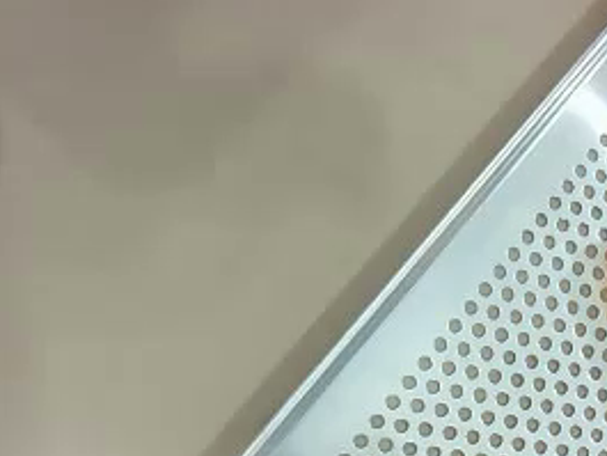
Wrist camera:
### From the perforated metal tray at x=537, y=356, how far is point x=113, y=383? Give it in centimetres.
13.9 cm

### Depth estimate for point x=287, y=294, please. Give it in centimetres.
26.5 cm

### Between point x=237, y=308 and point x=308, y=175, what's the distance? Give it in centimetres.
4.9 cm

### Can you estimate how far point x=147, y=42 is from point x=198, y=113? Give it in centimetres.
3.1 cm

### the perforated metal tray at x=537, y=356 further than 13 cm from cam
yes

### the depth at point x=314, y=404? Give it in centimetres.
25.6 cm

